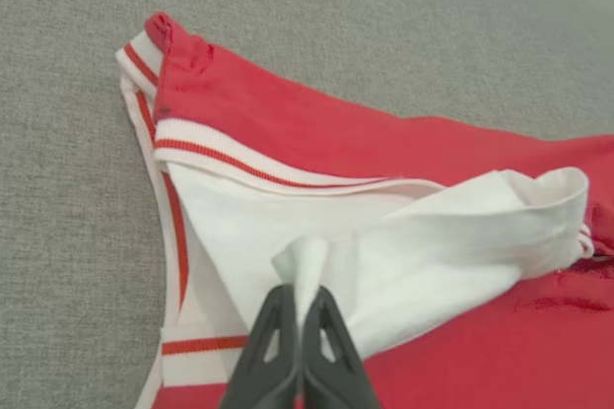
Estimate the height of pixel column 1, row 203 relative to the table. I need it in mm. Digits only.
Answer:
0
